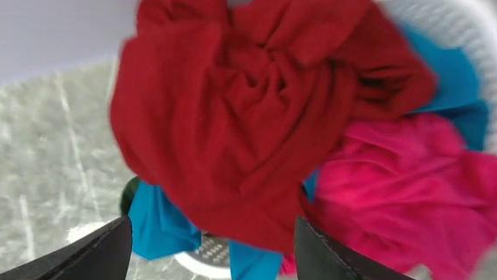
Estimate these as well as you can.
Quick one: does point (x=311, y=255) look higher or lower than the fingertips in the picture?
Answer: In the picture, point (x=311, y=255) appears lower than the fingertips.
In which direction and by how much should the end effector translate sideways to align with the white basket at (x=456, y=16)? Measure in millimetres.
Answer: Probably 226 millimetres right.
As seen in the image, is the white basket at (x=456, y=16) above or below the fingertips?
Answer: In the image, the white basket at (x=456, y=16) is above the fingertips.
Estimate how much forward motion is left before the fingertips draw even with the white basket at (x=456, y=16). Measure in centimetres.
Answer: The white basket at (x=456, y=16) is 25.3 centimetres ahead.
